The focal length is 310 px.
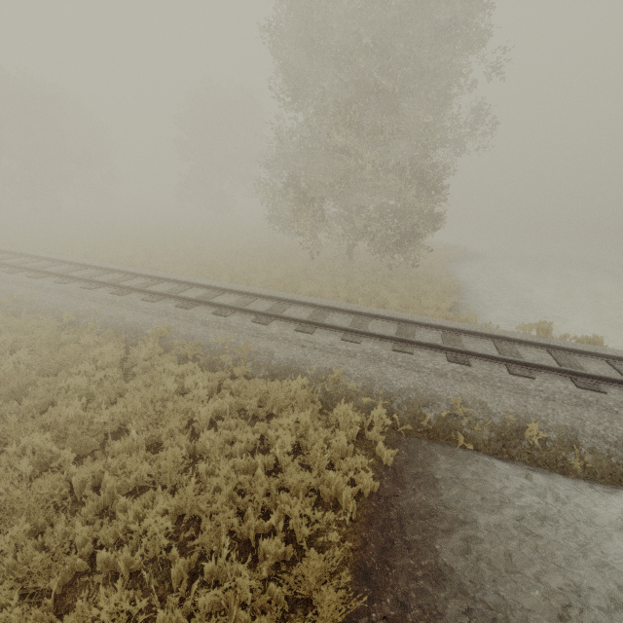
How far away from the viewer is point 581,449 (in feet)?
19.3

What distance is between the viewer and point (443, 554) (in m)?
4.30

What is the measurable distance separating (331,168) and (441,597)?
1519 cm

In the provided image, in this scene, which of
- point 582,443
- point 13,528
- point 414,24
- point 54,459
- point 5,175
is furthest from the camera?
point 5,175

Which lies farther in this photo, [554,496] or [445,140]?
[445,140]

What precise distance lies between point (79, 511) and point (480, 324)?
525 inches

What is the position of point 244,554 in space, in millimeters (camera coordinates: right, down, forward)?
(-875, 3186, 4086)

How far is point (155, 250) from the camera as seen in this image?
20.0 metres

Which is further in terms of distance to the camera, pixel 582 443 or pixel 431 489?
pixel 582 443

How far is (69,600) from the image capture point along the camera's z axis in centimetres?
353

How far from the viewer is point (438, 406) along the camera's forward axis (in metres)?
6.66

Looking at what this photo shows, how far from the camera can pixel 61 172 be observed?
31.3m

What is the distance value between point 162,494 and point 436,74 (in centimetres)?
1814

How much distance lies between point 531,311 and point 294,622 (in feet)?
53.7

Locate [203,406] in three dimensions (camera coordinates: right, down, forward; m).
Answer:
(-2.21, 1.95, 6.41)

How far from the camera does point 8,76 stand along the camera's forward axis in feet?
85.4

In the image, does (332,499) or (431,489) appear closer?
(332,499)

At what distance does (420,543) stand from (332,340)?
503 cm

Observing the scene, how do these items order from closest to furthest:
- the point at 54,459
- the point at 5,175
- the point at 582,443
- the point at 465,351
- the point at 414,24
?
the point at 54,459, the point at 582,443, the point at 465,351, the point at 414,24, the point at 5,175

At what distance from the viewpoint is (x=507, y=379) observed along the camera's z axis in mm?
7367

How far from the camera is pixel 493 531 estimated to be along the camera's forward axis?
4.68 m

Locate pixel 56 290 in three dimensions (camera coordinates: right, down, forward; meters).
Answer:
(-9.14, -0.75, 11.18)
